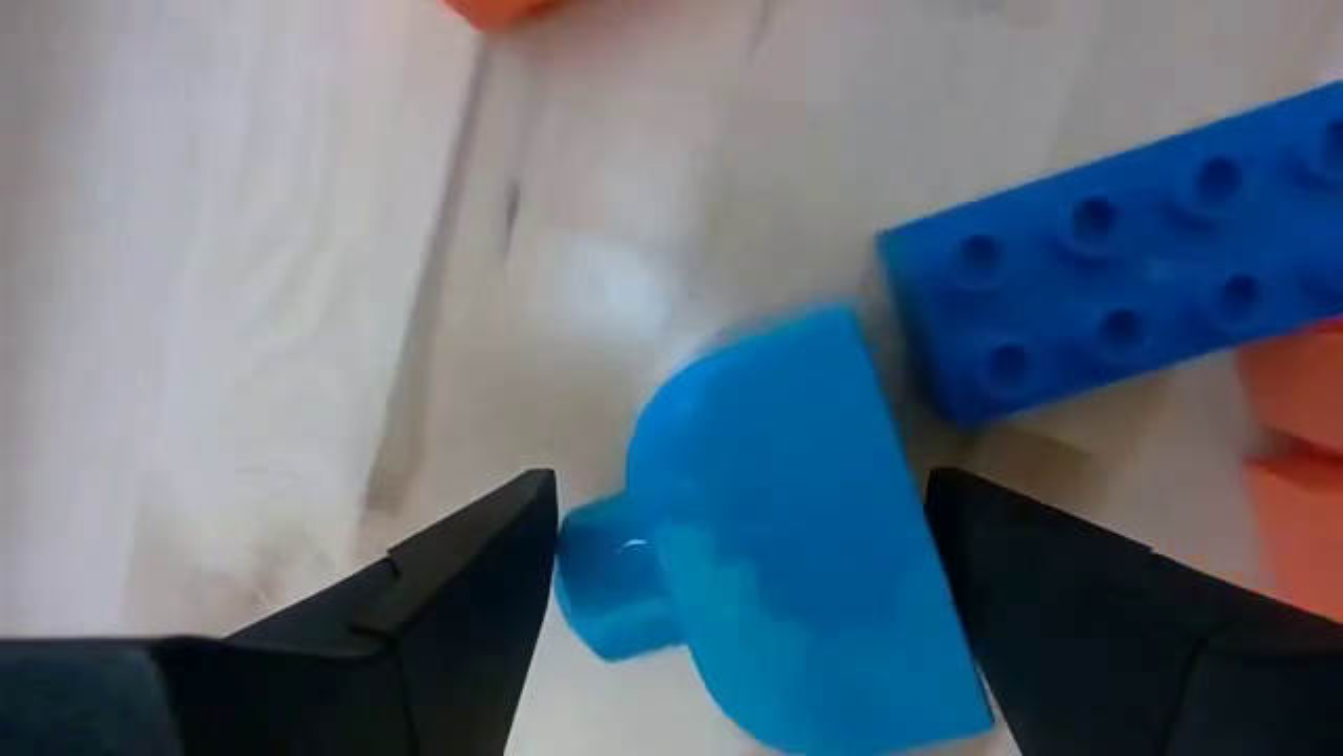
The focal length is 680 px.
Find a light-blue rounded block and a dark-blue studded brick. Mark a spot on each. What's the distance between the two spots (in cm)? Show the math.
Light-blue rounded block: at (787, 557), depth ≈ 8.7 cm
Dark-blue studded brick: at (1121, 265), depth ≈ 9.6 cm
Gap across the image ≈ 6.3 cm
Depth gap = 9.6 − 8.7 = 0.9 cm
Distance = √(gap across the image² + depth gap²) = √(6.3² + 0.9²) = 6.4 cm
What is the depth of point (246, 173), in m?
0.119
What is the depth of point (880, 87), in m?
0.112
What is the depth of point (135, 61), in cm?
11.7
